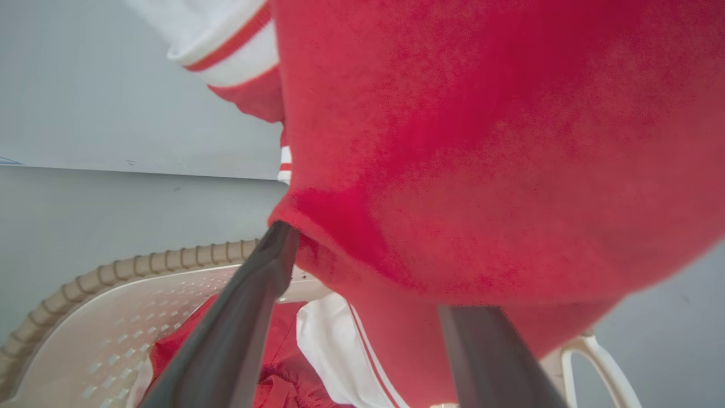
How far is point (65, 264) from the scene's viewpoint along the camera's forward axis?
0.846ft

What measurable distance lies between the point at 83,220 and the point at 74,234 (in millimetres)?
16

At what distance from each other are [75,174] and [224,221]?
0.165m

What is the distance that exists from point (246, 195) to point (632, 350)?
0.504m

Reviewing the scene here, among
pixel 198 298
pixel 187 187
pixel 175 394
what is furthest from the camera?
pixel 187 187

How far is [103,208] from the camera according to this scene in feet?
0.908

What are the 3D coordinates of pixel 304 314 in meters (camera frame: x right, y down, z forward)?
(-0.051, 0.104, 0.239)

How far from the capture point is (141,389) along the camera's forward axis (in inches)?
7.04

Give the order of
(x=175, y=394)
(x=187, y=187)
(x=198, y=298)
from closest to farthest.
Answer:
(x=175, y=394) < (x=198, y=298) < (x=187, y=187)

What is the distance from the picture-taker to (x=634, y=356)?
32.4 centimetres

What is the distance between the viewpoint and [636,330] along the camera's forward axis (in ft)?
1.097

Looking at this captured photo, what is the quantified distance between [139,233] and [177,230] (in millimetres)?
38

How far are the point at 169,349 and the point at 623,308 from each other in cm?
50.2

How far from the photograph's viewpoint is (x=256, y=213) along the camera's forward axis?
301 millimetres

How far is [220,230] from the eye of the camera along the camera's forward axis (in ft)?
0.956

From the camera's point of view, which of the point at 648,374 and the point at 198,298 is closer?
the point at 198,298

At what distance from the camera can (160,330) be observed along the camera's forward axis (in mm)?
198

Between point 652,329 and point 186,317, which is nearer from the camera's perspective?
point 186,317

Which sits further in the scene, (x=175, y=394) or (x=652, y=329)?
(x=652, y=329)

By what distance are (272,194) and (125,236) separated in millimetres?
152

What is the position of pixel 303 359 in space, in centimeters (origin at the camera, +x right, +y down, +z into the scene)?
(-4.7, 13.1, 21.7)

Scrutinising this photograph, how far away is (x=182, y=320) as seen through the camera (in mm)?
220

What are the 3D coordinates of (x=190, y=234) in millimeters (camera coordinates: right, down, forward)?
(-180, 42, 285)
